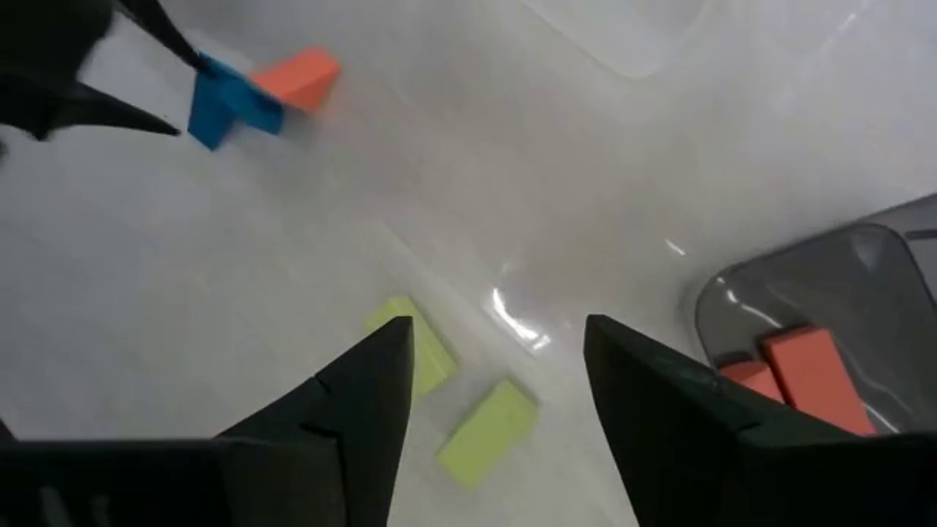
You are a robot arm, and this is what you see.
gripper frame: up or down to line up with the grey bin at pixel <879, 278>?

down

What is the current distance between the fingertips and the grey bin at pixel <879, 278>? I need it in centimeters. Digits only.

26.7

